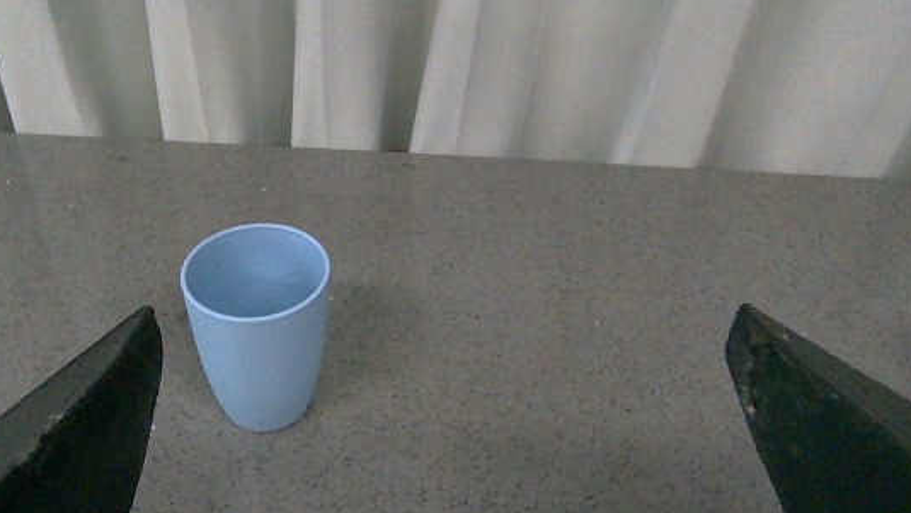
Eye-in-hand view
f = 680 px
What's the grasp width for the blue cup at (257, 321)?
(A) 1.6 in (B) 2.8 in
B
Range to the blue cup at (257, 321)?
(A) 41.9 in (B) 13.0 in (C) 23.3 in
B
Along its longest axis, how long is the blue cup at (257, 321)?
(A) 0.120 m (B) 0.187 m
A
